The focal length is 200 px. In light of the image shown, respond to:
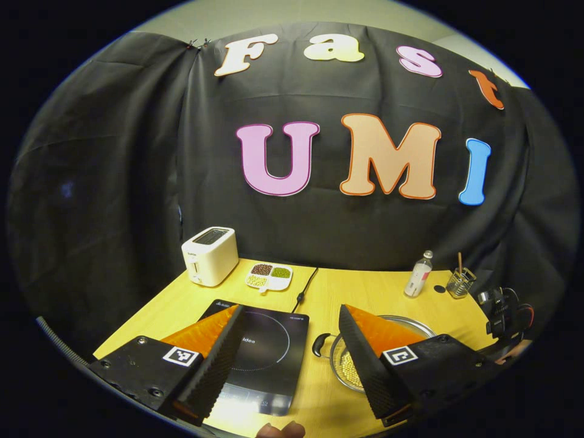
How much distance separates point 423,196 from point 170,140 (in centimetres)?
102.1

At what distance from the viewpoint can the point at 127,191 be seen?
0.545m

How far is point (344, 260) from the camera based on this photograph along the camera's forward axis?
2.260 ft

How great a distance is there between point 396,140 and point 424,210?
0.924ft

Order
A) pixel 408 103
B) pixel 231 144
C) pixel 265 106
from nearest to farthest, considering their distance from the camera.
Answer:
pixel 408 103 → pixel 265 106 → pixel 231 144

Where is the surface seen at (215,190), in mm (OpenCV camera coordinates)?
(-302, -128, 720)

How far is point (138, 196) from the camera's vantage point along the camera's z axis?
0.605 m

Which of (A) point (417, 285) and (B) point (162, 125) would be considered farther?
(B) point (162, 125)

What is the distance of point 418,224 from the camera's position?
57.3 centimetres

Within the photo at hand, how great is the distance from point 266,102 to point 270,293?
721 mm

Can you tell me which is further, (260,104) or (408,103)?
(260,104)

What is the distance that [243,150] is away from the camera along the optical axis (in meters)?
0.636

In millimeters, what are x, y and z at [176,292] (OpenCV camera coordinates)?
(-388, 279, 523)

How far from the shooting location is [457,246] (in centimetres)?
54.5

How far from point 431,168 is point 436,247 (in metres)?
0.334

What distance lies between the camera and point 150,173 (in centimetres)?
63.5

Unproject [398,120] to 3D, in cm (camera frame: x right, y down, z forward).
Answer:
(33.1, -35.3, 46.7)

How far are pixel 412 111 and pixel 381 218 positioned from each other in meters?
0.432

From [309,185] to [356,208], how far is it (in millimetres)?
173

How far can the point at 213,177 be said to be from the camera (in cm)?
70.4

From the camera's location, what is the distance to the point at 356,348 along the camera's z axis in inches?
3.47

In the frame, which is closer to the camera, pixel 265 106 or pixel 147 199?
pixel 265 106

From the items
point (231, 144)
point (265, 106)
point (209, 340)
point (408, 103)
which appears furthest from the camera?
point (231, 144)
